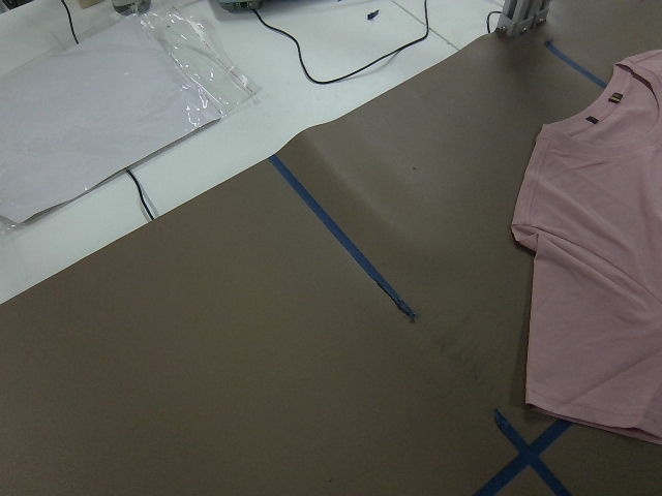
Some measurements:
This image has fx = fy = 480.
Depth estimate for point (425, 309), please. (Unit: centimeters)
~46.1 cm
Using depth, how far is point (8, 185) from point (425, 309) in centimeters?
~61.0 cm
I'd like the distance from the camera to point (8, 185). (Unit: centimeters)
~68.1 cm
